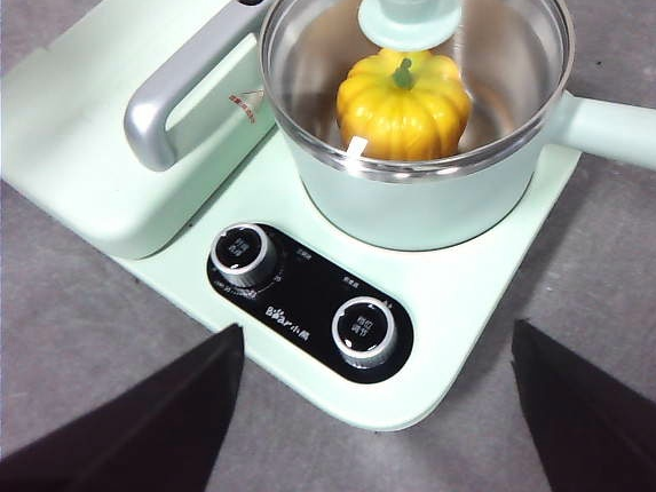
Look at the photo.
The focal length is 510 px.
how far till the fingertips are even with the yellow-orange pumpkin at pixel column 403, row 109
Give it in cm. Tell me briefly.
19.0 cm along the approach axis.
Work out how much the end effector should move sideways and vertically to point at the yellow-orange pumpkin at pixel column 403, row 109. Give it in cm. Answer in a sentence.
The move is 1.5 cm to the right and 2.3 cm up.
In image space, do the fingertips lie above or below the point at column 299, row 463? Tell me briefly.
The fingertips appear above the point at column 299, row 463 in the picture.
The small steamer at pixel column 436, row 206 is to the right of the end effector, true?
Yes
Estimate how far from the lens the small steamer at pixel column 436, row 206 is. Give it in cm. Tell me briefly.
25.5 cm.
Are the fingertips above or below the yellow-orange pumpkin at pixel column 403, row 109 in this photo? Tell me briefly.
The fingertips appear below the yellow-orange pumpkin at pixel column 403, row 109 in the photo.
